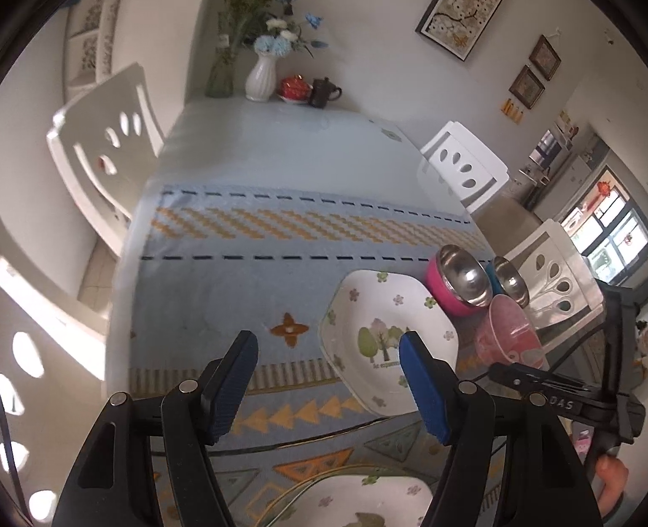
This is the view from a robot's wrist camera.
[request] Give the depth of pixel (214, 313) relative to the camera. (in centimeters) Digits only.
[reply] 26.6
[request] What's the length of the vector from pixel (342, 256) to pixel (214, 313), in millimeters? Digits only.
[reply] 200
